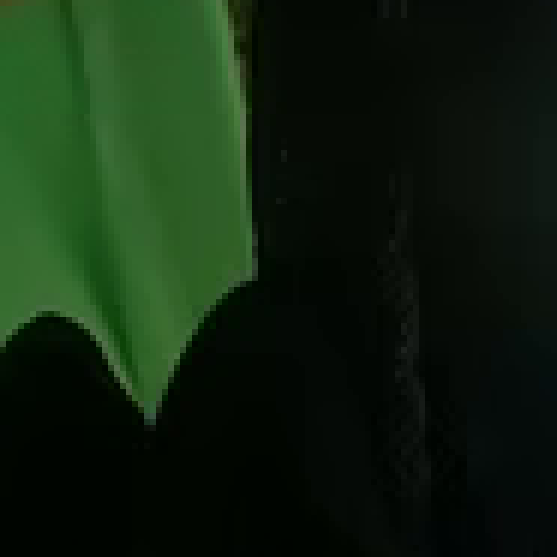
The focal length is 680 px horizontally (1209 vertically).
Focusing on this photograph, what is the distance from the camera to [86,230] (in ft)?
4.50

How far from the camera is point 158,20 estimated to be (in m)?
1.40

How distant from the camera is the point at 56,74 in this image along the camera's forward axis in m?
1.37

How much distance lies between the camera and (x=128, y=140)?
1.38 m

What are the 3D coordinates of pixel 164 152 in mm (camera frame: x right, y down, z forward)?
(-230, -140, 1388)

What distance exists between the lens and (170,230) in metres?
1.38

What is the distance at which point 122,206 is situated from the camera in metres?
1.38

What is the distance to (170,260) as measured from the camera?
1377mm

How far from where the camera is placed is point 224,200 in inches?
54.88

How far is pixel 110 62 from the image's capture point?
4.543ft
